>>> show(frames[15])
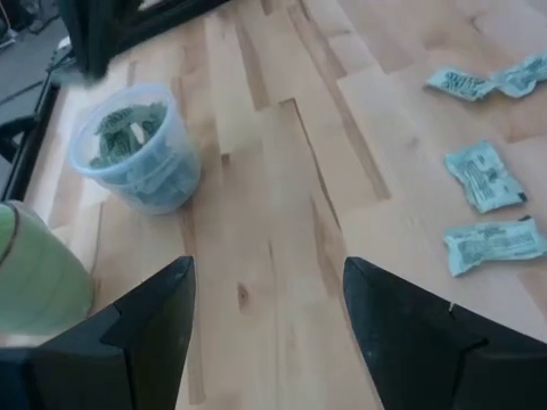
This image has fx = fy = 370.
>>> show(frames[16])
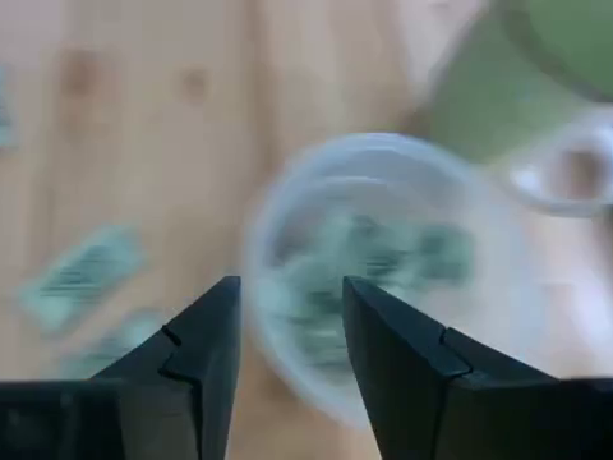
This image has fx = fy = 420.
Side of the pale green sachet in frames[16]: left.
